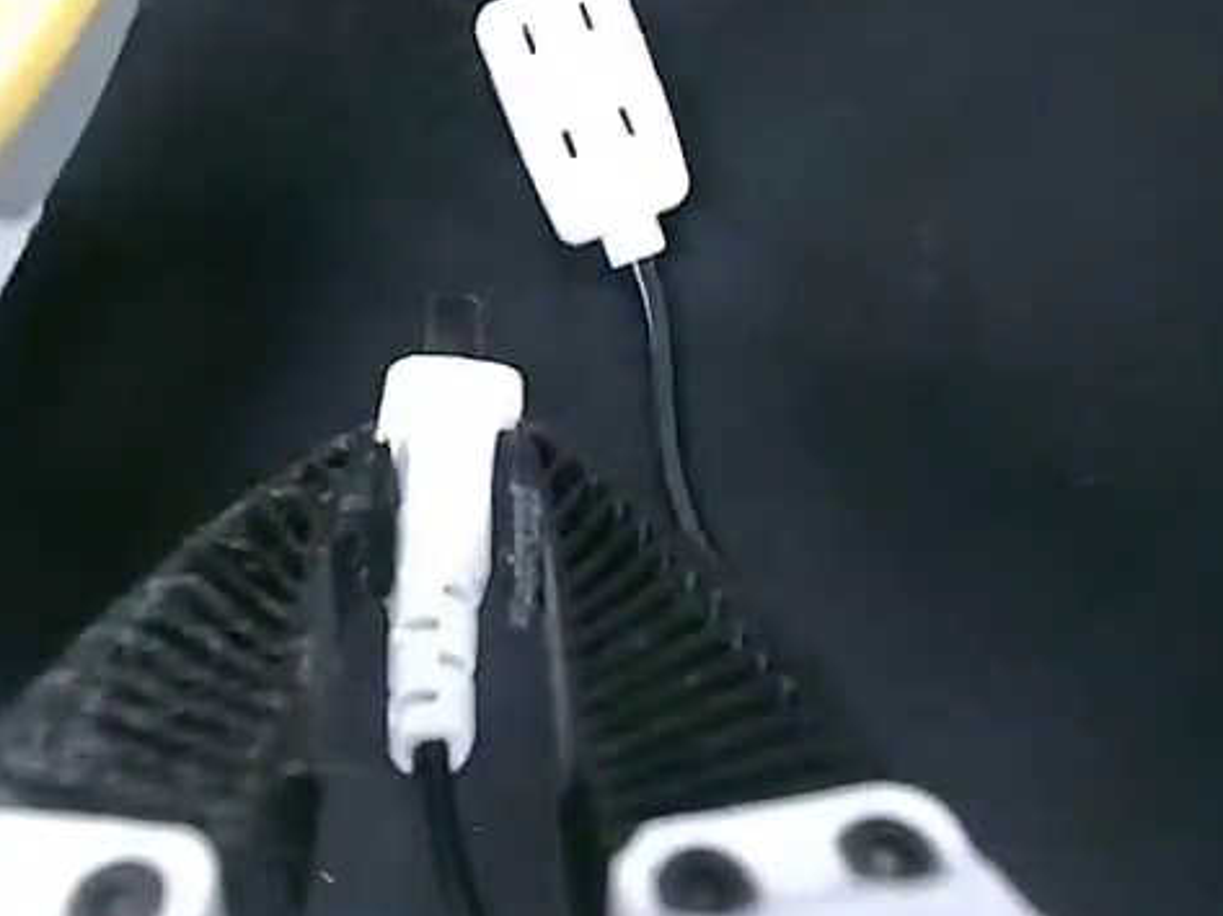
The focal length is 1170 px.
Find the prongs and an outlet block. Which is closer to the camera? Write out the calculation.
Prongs: at (458, 319), depth ≈ 14.9 cm
Outlet block: at (588, 104), depth ≈ 22.3 cm
Comparison: 14.9 < 22.3
Answer: prongs
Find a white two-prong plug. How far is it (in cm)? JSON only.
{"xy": [440, 544], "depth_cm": 12.8}
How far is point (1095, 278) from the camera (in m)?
0.248
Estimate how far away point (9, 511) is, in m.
0.252
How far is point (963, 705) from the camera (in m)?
0.258
